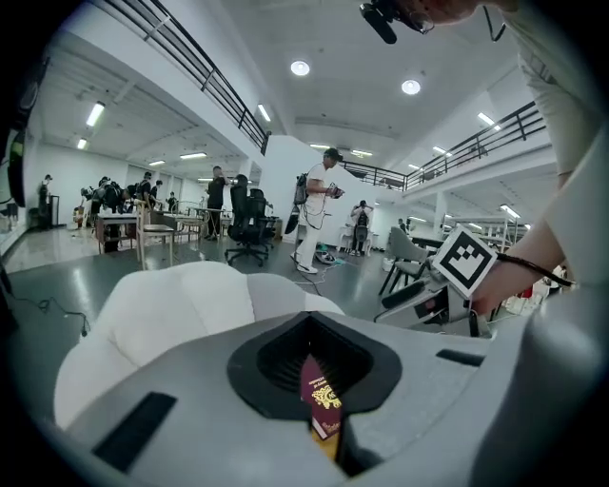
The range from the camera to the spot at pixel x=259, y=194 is 2.45 meters.
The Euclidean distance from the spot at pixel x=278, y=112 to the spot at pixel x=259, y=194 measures 4.82 meters.
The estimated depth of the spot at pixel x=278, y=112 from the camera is 4.57 meters.
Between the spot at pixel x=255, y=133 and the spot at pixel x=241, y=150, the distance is 1.45 meters.
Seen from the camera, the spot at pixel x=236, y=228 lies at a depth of 1.70 meters.
